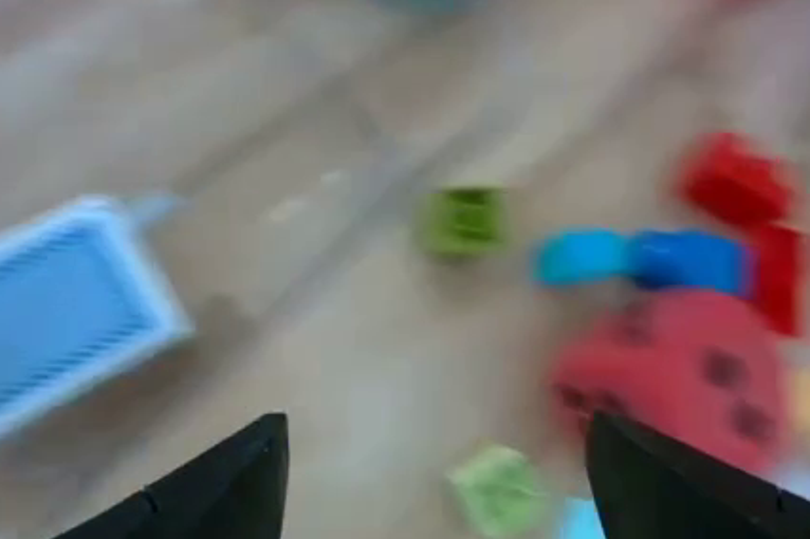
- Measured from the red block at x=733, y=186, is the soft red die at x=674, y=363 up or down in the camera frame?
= down
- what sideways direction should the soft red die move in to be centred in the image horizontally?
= left
